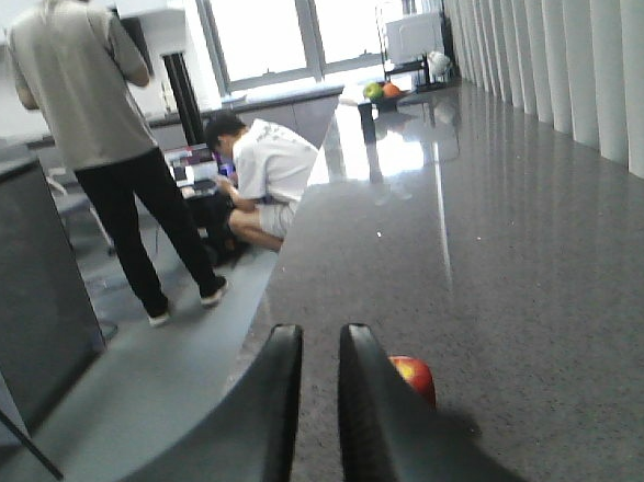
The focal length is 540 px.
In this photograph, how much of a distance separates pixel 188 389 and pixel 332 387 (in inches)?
68.45

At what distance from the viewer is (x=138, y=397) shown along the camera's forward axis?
7.164 feet

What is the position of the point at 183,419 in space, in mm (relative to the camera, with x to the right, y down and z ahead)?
(-502, 648, 1993)

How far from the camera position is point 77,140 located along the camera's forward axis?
7.527ft

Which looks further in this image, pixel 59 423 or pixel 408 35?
pixel 408 35

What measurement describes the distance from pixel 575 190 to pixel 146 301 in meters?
2.236

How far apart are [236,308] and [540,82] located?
5.952 feet

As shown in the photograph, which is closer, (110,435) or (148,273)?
(110,435)

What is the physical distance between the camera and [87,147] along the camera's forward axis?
2.306 m

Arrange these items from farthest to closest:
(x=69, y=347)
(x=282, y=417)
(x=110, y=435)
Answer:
(x=69, y=347) → (x=110, y=435) → (x=282, y=417)

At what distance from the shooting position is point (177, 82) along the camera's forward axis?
328.0 cm

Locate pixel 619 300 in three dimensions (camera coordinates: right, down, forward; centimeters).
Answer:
(34.4, 6.9, 63.3)

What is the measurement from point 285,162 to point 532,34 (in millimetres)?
1405

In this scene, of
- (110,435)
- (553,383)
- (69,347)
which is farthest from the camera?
(69,347)

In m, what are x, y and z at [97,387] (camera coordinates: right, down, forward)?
(-0.947, 0.617, 2.311)

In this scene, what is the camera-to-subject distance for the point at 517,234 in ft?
2.825

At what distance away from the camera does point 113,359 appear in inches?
98.68

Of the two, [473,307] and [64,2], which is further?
[64,2]

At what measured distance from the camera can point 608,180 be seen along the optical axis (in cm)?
101.7

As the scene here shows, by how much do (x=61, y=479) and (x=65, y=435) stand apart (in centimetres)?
24.9

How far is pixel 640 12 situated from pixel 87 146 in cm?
209.1

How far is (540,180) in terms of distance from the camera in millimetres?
1092

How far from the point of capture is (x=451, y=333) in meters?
0.633
